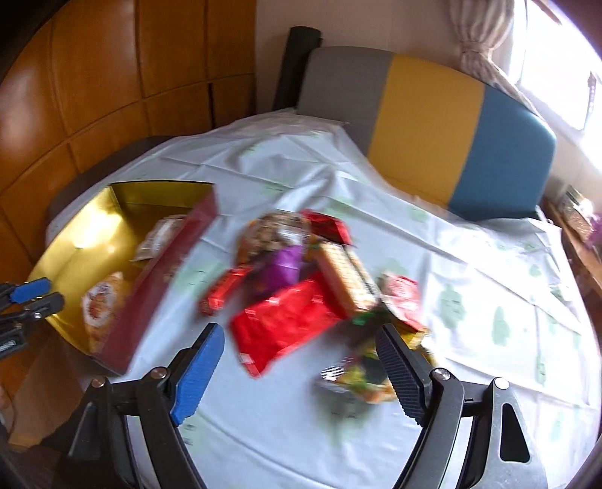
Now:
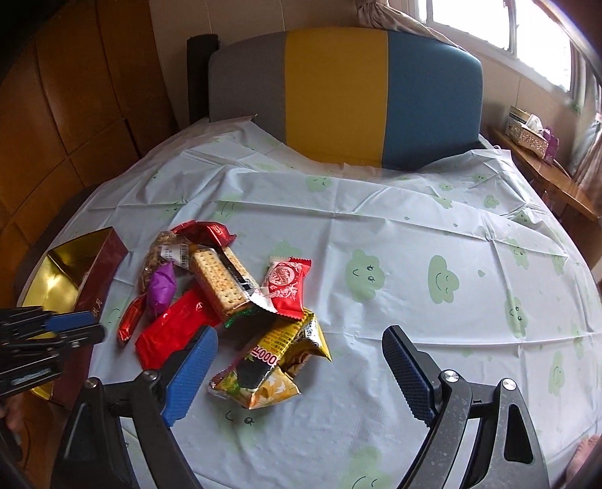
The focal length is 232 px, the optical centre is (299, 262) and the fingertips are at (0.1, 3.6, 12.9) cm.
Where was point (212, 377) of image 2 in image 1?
[324, 370]
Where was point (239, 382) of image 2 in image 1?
[368, 377]
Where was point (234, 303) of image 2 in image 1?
[366, 304]
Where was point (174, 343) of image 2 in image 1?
[289, 328]
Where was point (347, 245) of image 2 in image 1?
[441, 278]
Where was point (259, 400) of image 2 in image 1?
[381, 396]
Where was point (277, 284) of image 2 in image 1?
[400, 296]
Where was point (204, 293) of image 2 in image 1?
[328, 285]
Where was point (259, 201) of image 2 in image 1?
[372, 213]
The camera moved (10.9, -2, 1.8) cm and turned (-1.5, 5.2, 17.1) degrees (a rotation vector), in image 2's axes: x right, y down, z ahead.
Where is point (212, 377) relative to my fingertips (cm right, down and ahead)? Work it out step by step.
Match in image 1: (324, 370)
Lens distortion: too large to triangulate
Depth ≈ 17.1 cm
Right of the camera ≈ -7.4 cm
Down from the camera ≈ 9.9 cm
From the fingertips = (right, down, depth) − fingertips = (-7.4, 9.9, 17.1) − (0.1, 3.6, 12.9) = (-7.5, 6.3, 4.2) cm
Would closing now pinch that exact spot? no
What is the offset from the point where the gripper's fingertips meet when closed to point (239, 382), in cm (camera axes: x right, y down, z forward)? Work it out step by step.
Match in image 1: (368, 377)
Lens distortion: too large to triangulate
Depth ≈ 15.6 cm
Right of the camera ≈ -4.5 cm
Down from the camera ≈ 9.1 cm
From the fingertips = (right, down, depth) − fingertips = (-4.5, 9.1, 15.6) − (0.1, 3.6, 12.9) = (-4.6, 5.5, 2.7) cm
Would closing now pinch that exact spot? no
